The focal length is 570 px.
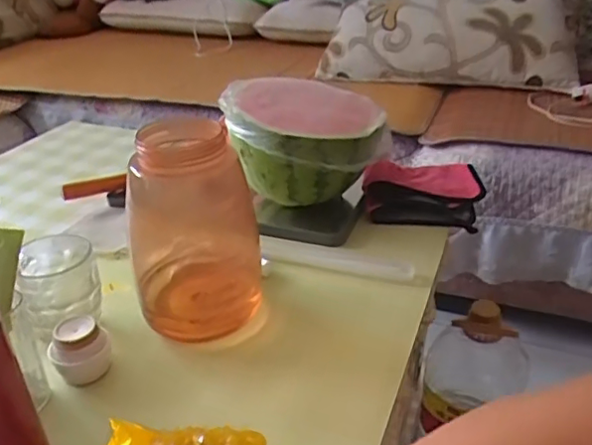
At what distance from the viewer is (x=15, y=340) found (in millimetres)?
475

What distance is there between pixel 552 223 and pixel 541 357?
0.31 m

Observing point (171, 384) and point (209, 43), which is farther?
point (209, 43)

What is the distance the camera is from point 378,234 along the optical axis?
72.4 centimetres

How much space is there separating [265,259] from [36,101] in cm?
117.3

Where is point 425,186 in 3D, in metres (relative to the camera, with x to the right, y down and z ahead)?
(0.179, -0.050, 0.782)

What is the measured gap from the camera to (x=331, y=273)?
638mm

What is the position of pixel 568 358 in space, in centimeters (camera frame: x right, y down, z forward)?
(58.1, 28.9, 120.6)

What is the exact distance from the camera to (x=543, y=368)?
47.59 inches

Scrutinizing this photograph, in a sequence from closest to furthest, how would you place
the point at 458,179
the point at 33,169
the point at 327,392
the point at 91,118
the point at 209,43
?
1. the point at 327,392
2. the point at 458,179
3. the point at 33,169
4. the point at 91,118
5. the point at 209,43

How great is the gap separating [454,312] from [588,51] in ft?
2.79

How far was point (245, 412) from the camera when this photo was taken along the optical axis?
53.5 centimetres

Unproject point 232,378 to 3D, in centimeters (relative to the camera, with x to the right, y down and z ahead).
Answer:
(-6.0, 14.8, 53.6)

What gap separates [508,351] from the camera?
89.3 centimetres

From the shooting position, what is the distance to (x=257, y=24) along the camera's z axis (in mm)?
1811

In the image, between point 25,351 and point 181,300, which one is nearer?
point 25,351

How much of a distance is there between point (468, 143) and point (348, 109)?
1.444 ft

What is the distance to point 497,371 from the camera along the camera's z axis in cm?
91.8

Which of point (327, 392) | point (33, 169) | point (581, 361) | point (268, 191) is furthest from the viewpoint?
point (581, 361)

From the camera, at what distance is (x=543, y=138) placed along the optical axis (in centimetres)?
133.6

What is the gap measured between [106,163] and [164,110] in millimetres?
373

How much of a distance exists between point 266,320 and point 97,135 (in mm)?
657

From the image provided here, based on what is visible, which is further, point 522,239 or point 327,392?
point 522,239
